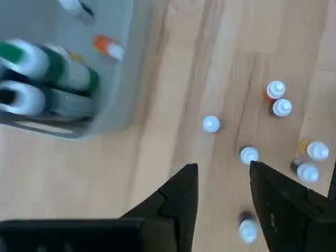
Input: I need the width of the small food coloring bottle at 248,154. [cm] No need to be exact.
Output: About 2 centimetres.
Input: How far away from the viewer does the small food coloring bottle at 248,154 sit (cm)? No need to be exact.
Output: About 23 centimetres.
